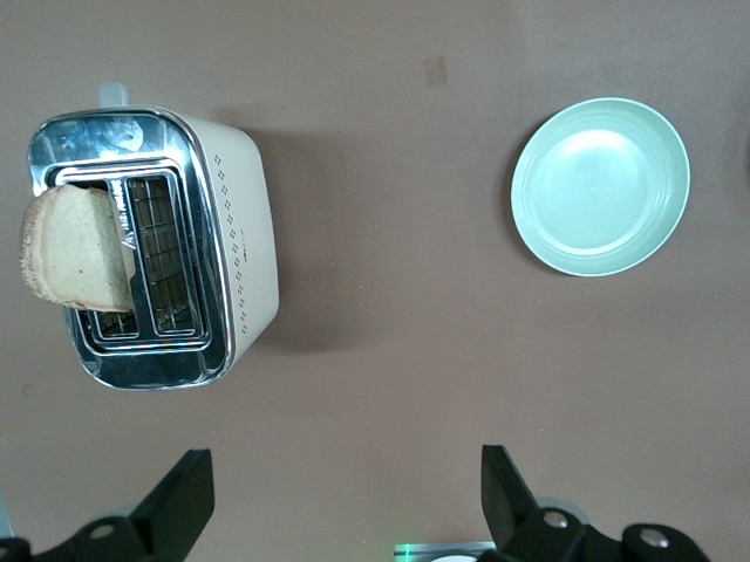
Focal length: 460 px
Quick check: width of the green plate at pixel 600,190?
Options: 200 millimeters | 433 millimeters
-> 200 millimeters
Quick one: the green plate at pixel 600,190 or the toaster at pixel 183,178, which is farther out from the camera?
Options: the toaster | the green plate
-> the green plate
